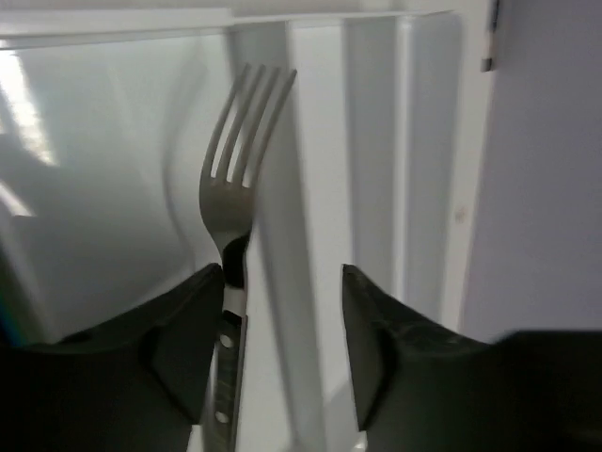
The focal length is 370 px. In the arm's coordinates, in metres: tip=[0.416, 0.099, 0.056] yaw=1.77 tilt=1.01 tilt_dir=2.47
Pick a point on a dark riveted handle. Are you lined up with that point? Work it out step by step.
Dark riveted handle: pixel (225, 381)
Where the gripper would land if lowered straight down: (221, 250)
Error right in the picture ≈ -0.022 m
Error up in the picture ≈ -0.047 m
Picture right, in the arm's axes = (cos(yaw), sin(yaw)) = (cos(1.77), sin(1.77)) = (-0.198, 0.980)
Picture up, in the arm's axes = (-sin(yaw), cos(yaw)) = (-0.980, -0.198)
Move = error right × picture right + error up × picture up = -0.022 × (-0.198, 0.980) + (-0.047) × (-0.980, -0.198) = (0.050, -0.012) m
Target = tip + move = (0.416, 0.099) + (0.050, -0.012) = (0.466, 0.087) m
Length of the move = √(0.050² + (-0.012)²) = 0.051 m
Lined up (within 0.02 m)? 0.051 ≥ 0.02, so no
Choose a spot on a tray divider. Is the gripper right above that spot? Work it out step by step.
Tray divider: pixel (283, 141)
Where the gripper would land if lowered straight down: (221, 250)
Error right in the picture ≈ 0.018 m
Error up in the picture ≈ 0.049 m
Picture right, in the arm's axes = (cos(yaw), sin(yaw)) = (cos(1.77), sin(1.77)) = (-0.198, 0.980)
Picture up, in the arm's axes = (-sin(yaw), cos(yaw)) = (-0.980, -0.198)
Move = error right × picture right + error up × picture up = 0.018 × (-0.198, 0.980) + 0.049 × (-0.980, -0.198) = (-0.052, 0.008) m
Target = tip + move = (0.416, 0.099) + (-0.052, 0.008) = (0.364, 0.107) m
Length of the move = √((-0.052)² + 0.008²) = 0.053 m
Lined up (within 0.02 m)? 0.053 ≥ 0.02, so no
